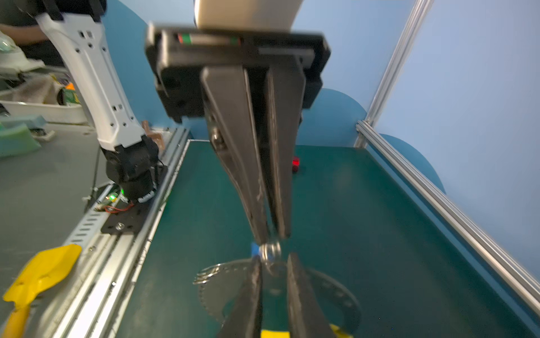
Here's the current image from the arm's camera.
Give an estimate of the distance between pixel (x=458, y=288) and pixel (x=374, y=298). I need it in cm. The segment joining pixel (x=458, y=288) and pixel (x=374, y=298) has a length of 20.7 cm.
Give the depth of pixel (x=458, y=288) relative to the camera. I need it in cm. From where the picture was taken, pixel (x=458, y=288) is about 40.6 cm away.
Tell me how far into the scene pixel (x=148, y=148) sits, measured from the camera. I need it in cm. In camera coordinates, pixel (x=148, y=148) has a depth of 41.8 cm.
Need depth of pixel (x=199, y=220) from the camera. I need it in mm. From the lens, pixel (x=199, y=220) is about 442 mm away.
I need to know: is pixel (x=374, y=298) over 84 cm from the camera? no
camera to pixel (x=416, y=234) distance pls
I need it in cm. From the viewpoint of this photo, pixel (x=416, y=234) is 50.5 cm away.
